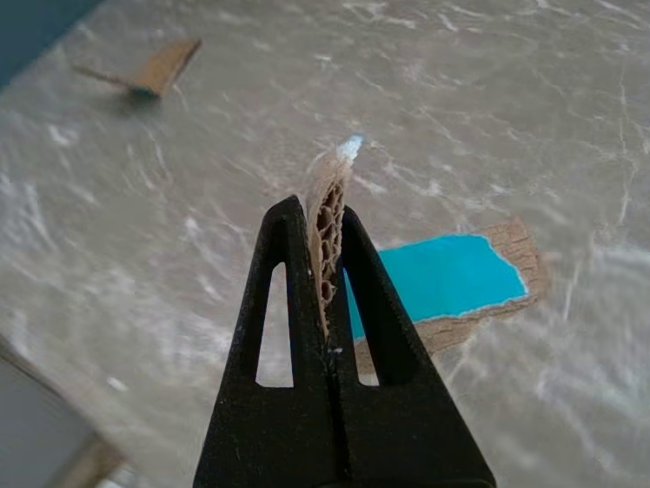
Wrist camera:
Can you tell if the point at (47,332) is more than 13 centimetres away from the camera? Yep
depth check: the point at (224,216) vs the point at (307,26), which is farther The point at (307,26)
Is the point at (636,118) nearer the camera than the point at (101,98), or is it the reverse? The point at (636,118)
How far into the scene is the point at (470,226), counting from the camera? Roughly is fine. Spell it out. Thirty-one centimetres
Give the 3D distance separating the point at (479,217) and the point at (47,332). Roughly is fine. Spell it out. Twenty-six centimetres
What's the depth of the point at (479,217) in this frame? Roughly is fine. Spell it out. Thirty-one centimetres
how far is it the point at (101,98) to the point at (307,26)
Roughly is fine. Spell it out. Eighteen centimetres
